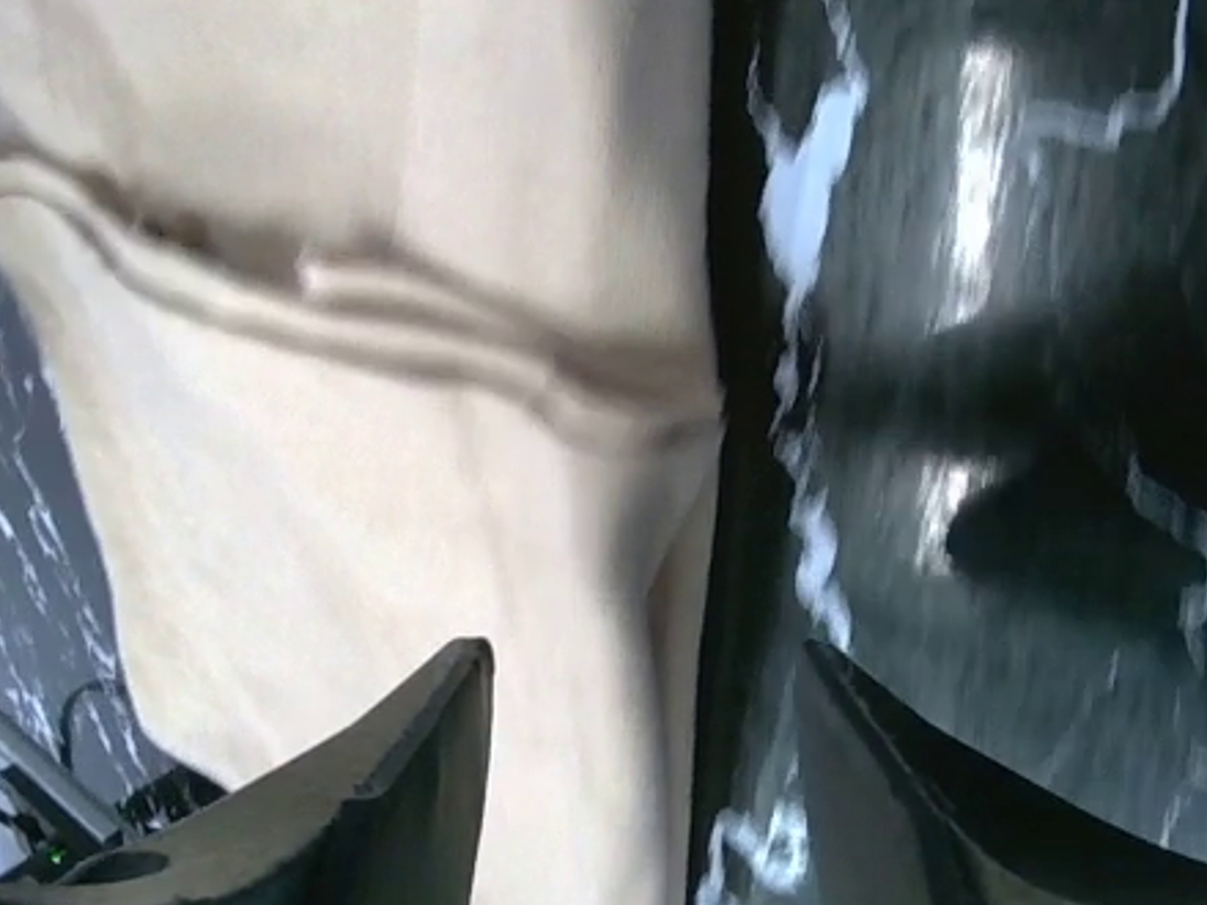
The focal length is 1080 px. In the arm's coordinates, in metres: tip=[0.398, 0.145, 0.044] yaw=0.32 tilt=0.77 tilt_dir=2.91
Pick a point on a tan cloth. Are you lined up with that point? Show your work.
Tan cloth: pixel (333, 187)
Where the gripper would land if lowered straight down: (783, 558)
Offset right in the picture ≈ -0.091 m
Offset up in the picture ≈ 0.050 m
Picture right, in the arm's axes = (cos(yaw), sin(yaw)) = (cos(0.32), sin(0.32)) = (0.949, 0.315)
Picture up, in the arm's axes = (-sin(yaw), cos(yaw)) = (-0.315, 0.949)
Move = offset right × picture right + offset up × picture up = -0.091 × (0.949, 0.315) + 0.050 × (-0.315, 0.949) = (-0.102, 0.019) m
Target = tip + move = (0.398, 0.145) + (-0.102, 0.019) = (0.296, 0.164) m
Length of the move = √((-0.102)² + 0.019²) = 0.104 m
Lined up (within 0.02 m)? 0.104 ≥ 0.02, so no
